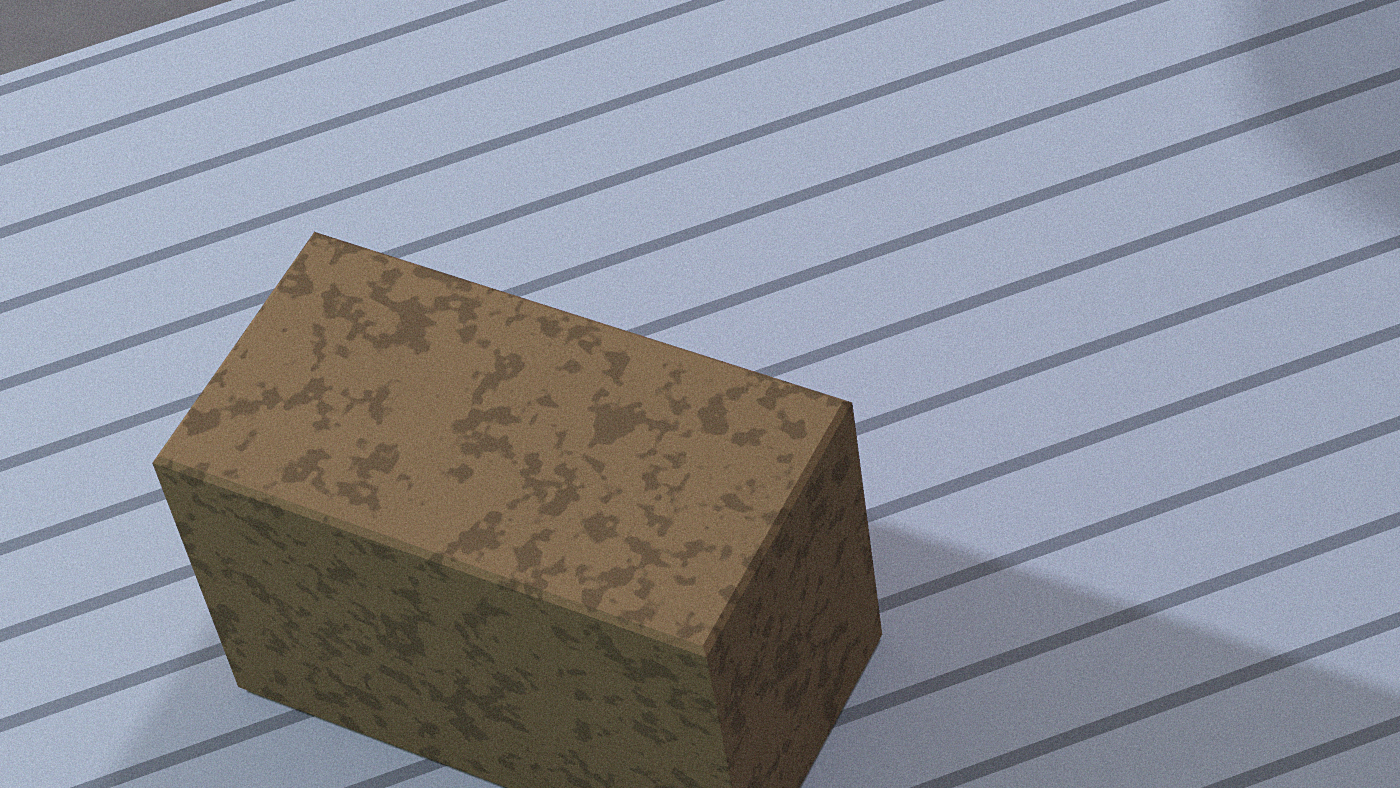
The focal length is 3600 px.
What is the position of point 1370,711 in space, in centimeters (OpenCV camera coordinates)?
(8.5, 4.0, 45.8)

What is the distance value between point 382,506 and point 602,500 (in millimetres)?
27

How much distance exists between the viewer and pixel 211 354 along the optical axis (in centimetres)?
51.7

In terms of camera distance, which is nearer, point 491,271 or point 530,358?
point 530,358

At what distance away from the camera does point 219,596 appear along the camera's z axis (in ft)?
1.511

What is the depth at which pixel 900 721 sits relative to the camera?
0.465 meters

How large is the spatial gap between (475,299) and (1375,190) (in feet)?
0.457

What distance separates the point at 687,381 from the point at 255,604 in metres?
0.065

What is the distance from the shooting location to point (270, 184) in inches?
21.11

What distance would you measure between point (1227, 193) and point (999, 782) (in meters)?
0.103

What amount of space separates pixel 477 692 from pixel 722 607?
0.045 metres

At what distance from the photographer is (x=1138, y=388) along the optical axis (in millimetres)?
494

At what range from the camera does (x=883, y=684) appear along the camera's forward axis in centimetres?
46.9

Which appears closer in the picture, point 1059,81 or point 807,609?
point 807,609

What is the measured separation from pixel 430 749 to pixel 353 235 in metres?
0.094

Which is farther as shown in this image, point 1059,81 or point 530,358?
point 1059,81

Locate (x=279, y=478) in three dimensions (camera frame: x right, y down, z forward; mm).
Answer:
(-51, 10, 436)

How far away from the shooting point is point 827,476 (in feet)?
1.423

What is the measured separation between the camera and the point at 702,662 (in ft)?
1.361

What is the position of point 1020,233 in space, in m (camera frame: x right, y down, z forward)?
(0.046, -0.023, 0.514)

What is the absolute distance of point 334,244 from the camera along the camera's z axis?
0.458m
